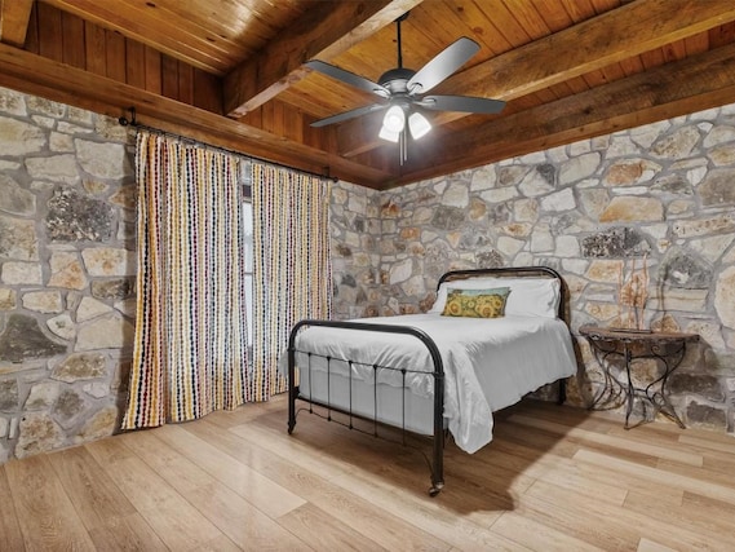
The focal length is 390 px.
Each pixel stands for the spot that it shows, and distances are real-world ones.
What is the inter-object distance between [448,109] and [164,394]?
2675 millimetres

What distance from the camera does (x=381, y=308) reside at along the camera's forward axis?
4501 millimetres

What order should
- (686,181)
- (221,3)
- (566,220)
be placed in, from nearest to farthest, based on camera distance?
(221,3) → (686,181) → (566,220)

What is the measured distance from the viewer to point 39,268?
239cm

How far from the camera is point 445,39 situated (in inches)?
90.7

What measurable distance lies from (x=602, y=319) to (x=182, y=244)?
3.25 metres

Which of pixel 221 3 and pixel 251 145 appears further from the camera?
pixel 251 145

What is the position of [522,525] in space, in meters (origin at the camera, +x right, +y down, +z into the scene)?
(0.64, 1.03, 1.57)

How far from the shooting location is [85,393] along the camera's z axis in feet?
8.32

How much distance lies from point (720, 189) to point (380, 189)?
122 inches

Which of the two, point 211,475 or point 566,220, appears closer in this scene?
point 211,475

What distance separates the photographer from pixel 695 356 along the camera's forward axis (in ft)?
8.36

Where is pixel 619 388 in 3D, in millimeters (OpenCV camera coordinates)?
(1922, 856, 2864)

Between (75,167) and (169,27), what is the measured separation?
1.06 m

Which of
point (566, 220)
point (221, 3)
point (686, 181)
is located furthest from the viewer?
point (566, 220)

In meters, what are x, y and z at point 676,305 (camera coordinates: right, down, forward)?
(2.17, 0.21, 2.63)

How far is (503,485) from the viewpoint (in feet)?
6.17

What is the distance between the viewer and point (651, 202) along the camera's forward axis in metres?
2.74

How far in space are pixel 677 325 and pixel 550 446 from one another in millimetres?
1296

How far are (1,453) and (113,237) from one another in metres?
1.36

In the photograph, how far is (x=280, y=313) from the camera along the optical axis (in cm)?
354

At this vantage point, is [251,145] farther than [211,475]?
Yes

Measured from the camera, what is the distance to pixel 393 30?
2.24 metres
